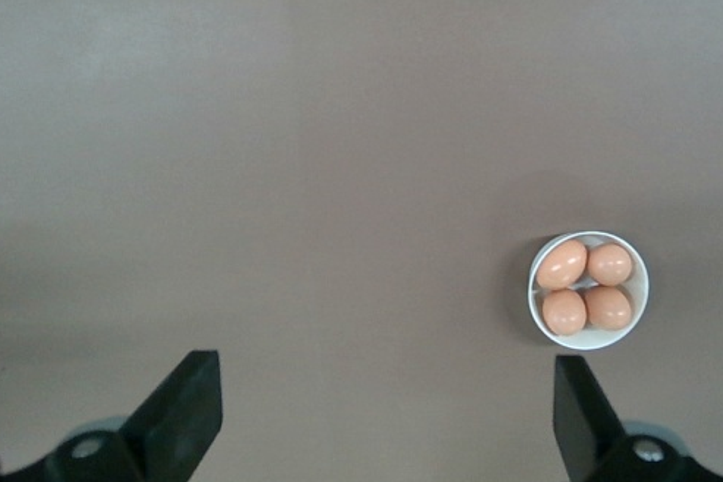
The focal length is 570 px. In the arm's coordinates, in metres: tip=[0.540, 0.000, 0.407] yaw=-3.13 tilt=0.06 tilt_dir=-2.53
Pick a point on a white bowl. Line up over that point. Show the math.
White bowl: pixel (591, 337)
Where the gripper would land: (395, 187)
Gap right in the image ≈ 0.189 m
Gap up in the image ≈ -0.148 m
Image right, in the arm's axes = (cos(yaw), sin(yaw)) = (cos(-3.13), sin(-3.13)) = (-1.000, -0.012)
Image up, in the arm's axes = (-sin(yaw), cos(yaw)) = (0.012, -1.000)
Move = gap right × image right + gap up × image up = 0.189 × (-1.000, -0.012) + (-0.148) × (0.012, -1.000) = (-0.191, 0.146) m
Goal = tip + move = (0.540, 0.000) + (-0.191, 0.146) = (0.349, 0.146) m
Distance to move = √((-0.191)² + 0.146²) = 0.240 m
Lined up before moving (within 0.02 m)? 0.240 ≥ 0.02, so no
